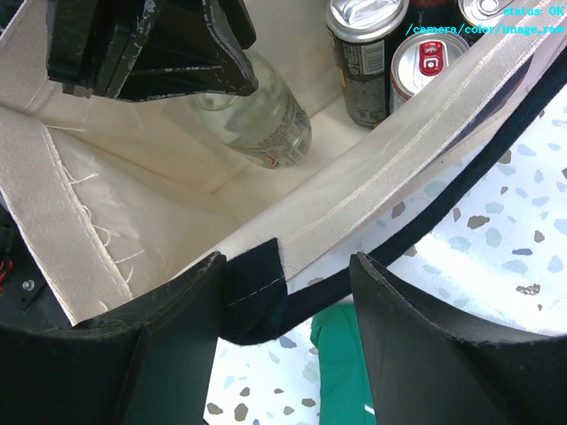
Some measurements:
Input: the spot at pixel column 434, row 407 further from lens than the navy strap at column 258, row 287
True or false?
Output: False
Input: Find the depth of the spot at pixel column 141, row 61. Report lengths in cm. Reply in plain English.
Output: The distance between the lens and the spot at pixel column 141, row 61 is 15.1cm.
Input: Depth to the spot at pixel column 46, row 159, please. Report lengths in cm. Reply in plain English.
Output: The camera sees the spot at pixel column 46, row 159 at a depth of 17.7cm.
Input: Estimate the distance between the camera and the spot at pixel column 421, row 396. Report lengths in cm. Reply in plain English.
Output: The camera depth at the spot at pixel column 421, row 396 is 7.0cm.
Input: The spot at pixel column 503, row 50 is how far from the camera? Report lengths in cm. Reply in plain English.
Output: Along the camera's viewing axis, the spot at pixel column 503, row 50 is 12.9cm out.
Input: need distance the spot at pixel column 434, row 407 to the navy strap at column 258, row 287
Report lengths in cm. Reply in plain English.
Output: Going straight from the spot at pixel column 434, row 407 to the navy strap at column 258, row 287 covers 8.1cm.
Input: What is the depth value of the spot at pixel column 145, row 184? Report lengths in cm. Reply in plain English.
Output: Looking through the camera, the spot at pixel column 145, row 184 is about 25.3cm away.
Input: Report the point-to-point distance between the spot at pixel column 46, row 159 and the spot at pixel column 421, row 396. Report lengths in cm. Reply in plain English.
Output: Taking depth into account, the spot at pixel column 46, row 159 and the spot at pixel column 421, row 396 are 19.7cm apart.
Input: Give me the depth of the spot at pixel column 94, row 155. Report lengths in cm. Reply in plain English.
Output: The camera is separated from the spot at pixel column 94, row 155 by 21.1cm.
